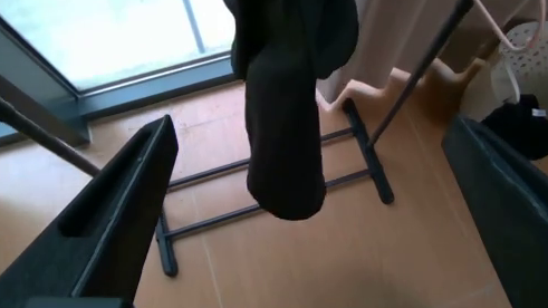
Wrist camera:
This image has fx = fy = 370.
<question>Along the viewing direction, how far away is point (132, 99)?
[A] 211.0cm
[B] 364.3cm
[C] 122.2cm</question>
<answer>C</answer>
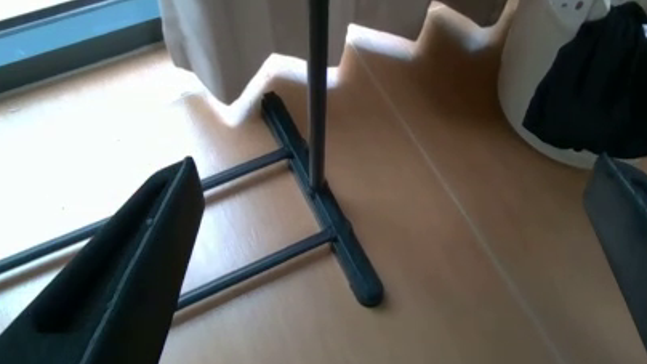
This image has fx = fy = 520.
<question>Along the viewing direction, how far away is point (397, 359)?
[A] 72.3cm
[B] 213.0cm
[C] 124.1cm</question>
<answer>A</answer>
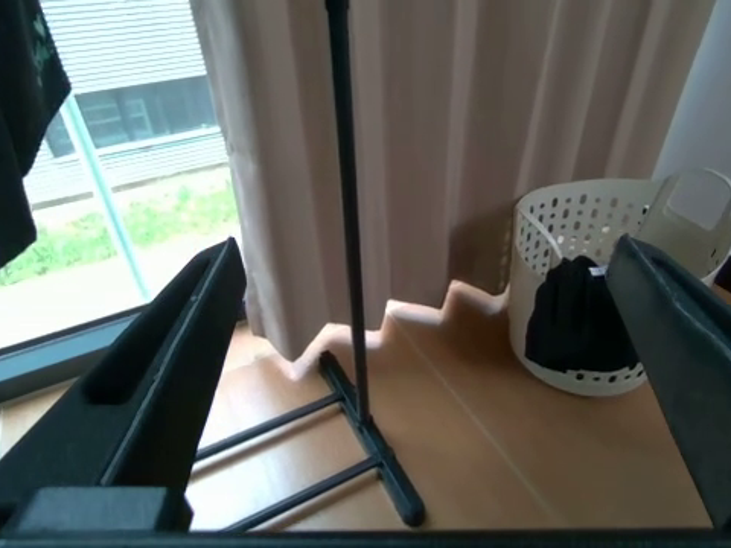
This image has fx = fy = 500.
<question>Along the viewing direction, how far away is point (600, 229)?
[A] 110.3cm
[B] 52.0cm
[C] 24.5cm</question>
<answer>A</answer>
